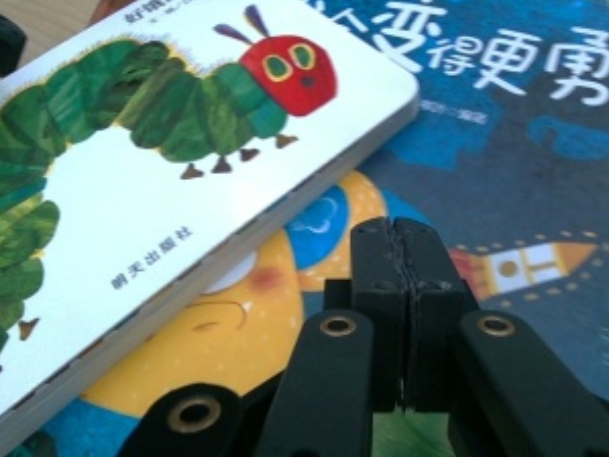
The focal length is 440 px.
the point at column 125, row 427 or the point at column 320, row 45 farther away: the point at column 320, row 45
distance from camera to the point at column 66, row 307: 130 millimeters
distance from camera to the point at column 502, row 351: 59 millimeters
the point at column 357, row 182 observed depth: 141 millimeters
